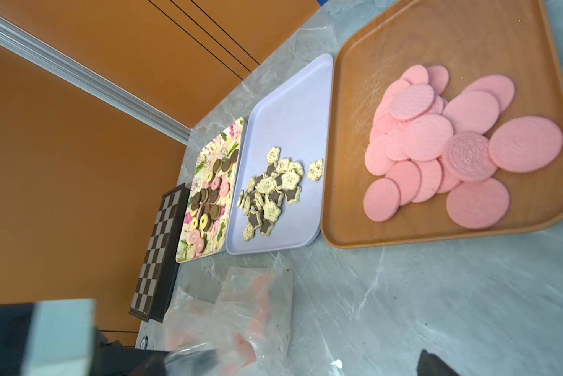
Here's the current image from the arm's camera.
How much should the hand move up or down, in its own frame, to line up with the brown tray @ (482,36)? up by 12.7 centimetres
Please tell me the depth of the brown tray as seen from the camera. 25.5 centimetres
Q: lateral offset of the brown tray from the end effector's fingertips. right by 18.7 centimetres
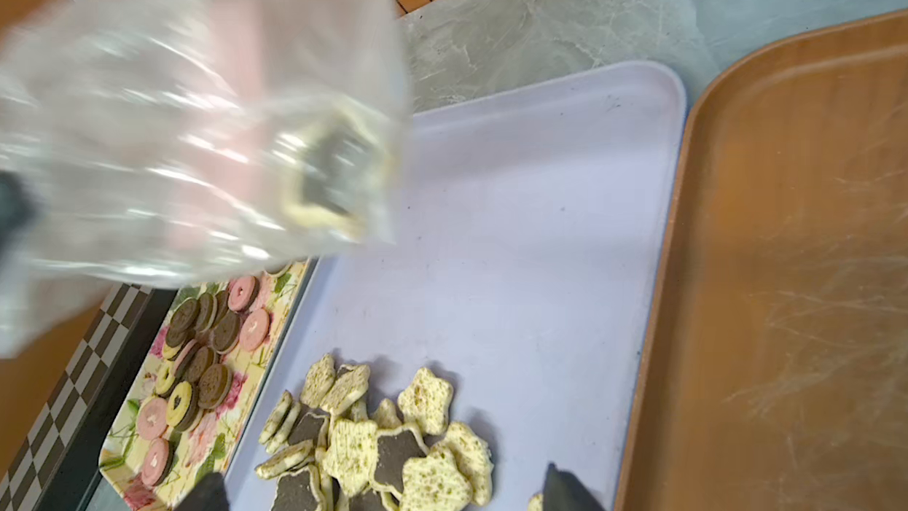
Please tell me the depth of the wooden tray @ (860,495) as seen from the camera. 12.9 centimetres
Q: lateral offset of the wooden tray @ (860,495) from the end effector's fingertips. right by 12.5 centimetres
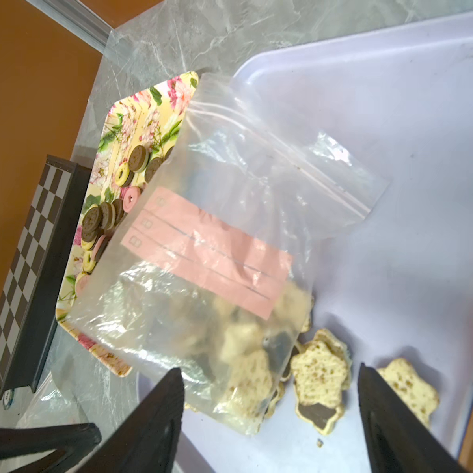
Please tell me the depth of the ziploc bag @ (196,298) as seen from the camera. 14.0 centimetres
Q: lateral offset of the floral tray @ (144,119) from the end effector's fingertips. left by 17.2 centimetres
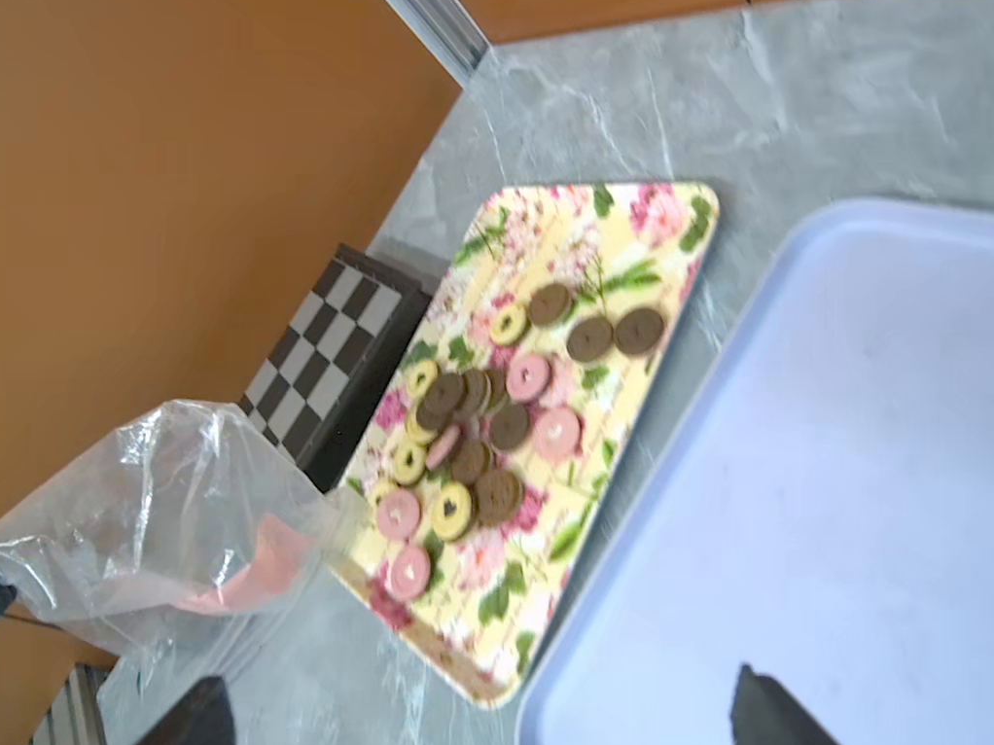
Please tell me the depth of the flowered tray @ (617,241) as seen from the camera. 43.6 centimetres
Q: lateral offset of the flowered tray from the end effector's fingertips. right by 8.5 centimetres
